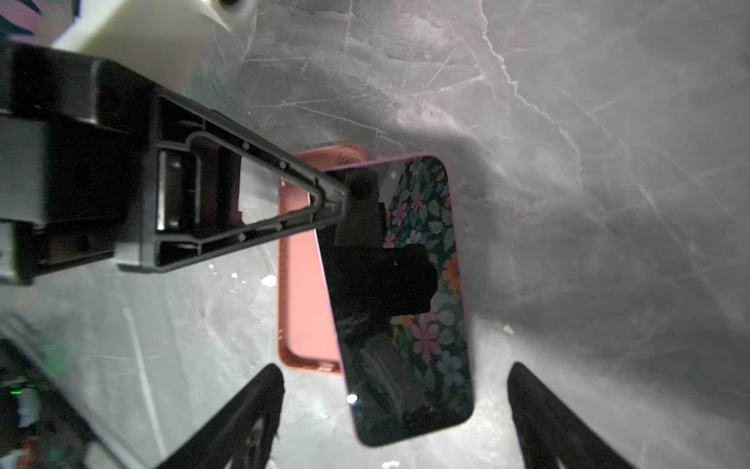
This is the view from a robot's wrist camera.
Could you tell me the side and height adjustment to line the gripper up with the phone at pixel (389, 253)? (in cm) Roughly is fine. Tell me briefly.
Roughly 0 cm to the right and 1 cm up.
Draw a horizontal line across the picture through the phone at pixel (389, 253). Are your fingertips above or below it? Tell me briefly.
The fingertips appear below the phone at pixel (389, 253) in the picture.
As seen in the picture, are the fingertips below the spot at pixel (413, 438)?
No.
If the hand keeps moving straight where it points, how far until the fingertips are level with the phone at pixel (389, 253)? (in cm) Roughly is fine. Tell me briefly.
Roughly 6 cm.
